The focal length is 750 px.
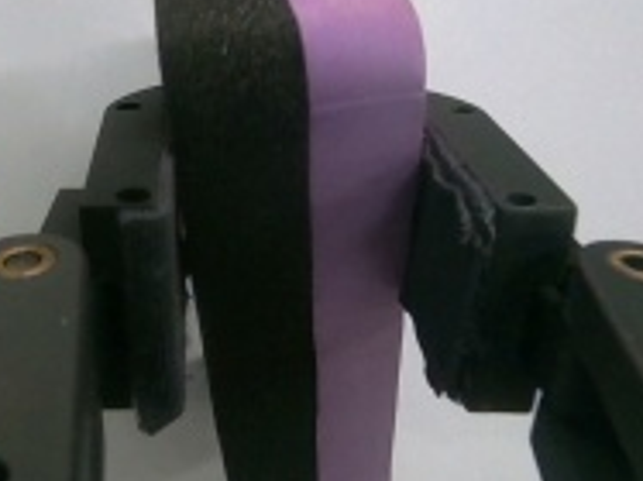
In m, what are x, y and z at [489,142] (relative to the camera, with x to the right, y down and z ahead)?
(0.022, -0.013, 0.101)

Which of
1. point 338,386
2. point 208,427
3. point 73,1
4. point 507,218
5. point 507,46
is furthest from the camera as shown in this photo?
point 507,46

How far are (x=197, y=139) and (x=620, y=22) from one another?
0.596ft

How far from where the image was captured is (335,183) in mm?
99

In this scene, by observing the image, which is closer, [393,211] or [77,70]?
[393,211]

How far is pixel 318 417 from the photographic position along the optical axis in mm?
123

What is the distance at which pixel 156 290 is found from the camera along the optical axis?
0.08 metres

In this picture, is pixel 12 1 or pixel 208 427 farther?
pixel 208 427

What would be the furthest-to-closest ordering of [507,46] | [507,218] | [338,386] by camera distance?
[507,46] → [338,386] → [507,218]

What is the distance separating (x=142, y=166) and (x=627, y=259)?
0.06m

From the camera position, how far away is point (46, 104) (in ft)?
0.46

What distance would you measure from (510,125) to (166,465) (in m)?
0.13

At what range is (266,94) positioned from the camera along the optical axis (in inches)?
3.58

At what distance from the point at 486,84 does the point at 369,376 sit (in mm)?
113

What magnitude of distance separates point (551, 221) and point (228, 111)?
0.04 meters

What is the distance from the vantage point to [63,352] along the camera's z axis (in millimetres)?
62

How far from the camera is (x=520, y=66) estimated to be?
21.4cm

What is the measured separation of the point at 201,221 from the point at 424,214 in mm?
30

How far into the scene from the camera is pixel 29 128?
13.9 centimetres

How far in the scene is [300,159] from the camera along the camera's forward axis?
96 millimetres

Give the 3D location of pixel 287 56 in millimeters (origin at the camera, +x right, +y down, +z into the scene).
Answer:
(-4, -22, 89)

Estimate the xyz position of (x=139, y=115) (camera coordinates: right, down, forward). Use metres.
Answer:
(-0.026, -0.018, 0.104)

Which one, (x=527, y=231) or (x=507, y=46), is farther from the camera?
(x=507, y=46)
